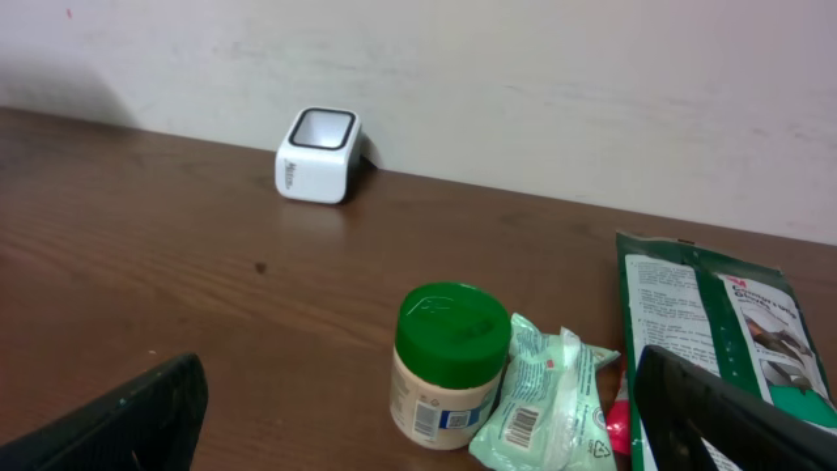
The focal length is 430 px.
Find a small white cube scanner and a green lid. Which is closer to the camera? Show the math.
Small white cube scanner: at (318, 155), depth ≈ 50.3 cm
Green lid: at (454, 326), depth ≈ 23.5 cm
Comparison: 23.5 < 50.3
Closer: green lid
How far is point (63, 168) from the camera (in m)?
0.560
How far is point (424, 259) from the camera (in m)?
0.438
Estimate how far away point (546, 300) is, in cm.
39.7
